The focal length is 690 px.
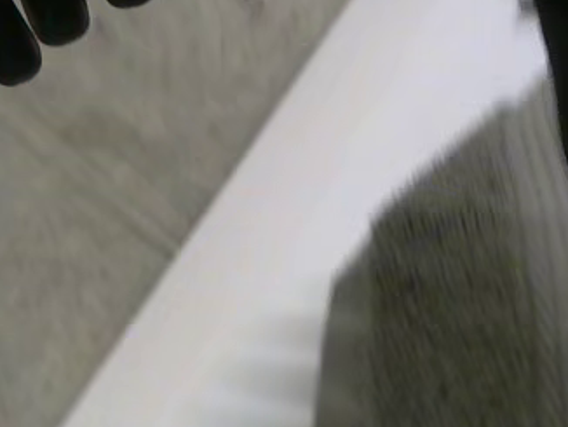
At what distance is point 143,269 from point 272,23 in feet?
0.804

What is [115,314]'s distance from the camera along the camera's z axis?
48.7 centimetres

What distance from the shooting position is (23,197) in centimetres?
46.3

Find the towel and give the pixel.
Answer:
(516,413)

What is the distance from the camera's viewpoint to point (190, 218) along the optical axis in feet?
1.734

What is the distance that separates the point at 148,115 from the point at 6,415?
0.777 feet

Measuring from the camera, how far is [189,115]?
1.771ft

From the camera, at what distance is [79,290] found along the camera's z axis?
0.475 meters

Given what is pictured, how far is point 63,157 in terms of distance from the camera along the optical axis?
48.2 centimetres

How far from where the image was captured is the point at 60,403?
0.458m

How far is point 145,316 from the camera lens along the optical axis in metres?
0.487

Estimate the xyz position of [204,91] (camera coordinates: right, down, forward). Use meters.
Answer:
(-0.065, -0.099, 0.551)

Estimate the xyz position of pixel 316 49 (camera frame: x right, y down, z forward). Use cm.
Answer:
(2.8, -14.7, 61.1)

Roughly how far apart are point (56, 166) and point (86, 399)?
16.4 cm
